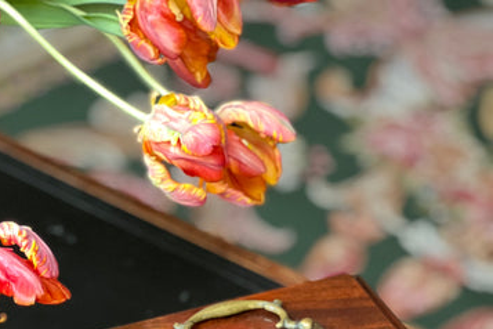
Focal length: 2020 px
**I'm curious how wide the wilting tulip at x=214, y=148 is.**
It's about 65 mm across.

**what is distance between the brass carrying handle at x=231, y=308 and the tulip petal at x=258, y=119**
About 156 mm.

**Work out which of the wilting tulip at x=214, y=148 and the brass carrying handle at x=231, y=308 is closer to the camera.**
The wilting tulip is nearer the lens.

